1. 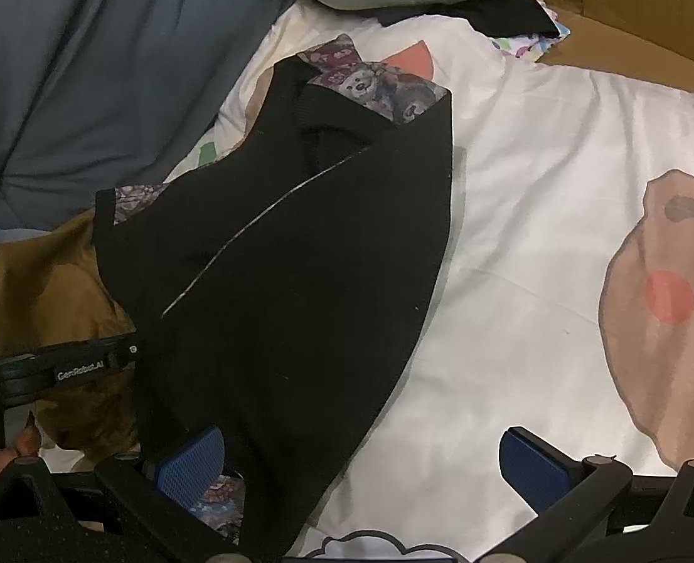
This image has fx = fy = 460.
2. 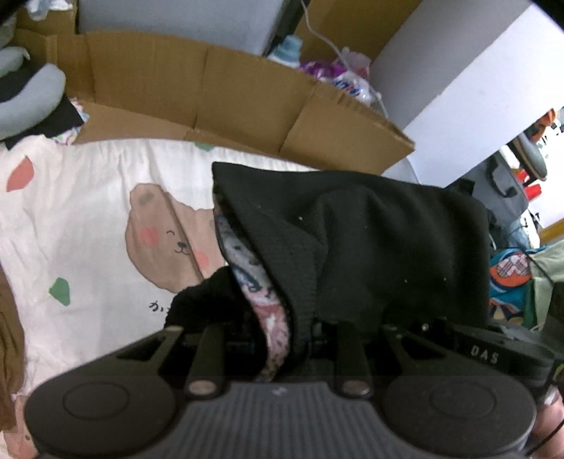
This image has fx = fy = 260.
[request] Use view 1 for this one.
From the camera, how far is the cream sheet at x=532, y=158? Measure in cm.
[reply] I'd estimate 34.8 centimeters.
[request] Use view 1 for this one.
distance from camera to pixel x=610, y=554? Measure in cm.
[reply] 5.1 centimeters or so.
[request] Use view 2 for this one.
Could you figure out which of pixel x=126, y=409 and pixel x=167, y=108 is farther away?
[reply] Probably pixel x=167, y=108.
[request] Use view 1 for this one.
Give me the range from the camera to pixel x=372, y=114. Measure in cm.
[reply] Looks like 34.6 centimeters.
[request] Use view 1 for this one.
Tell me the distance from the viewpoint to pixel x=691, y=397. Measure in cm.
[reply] I'd say 21.0 centimeters.
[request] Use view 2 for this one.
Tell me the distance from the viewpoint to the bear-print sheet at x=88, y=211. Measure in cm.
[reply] Somewhere near 37.1 centimeters.
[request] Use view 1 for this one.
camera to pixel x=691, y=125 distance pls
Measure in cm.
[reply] I'd say 29.6 centimeters.
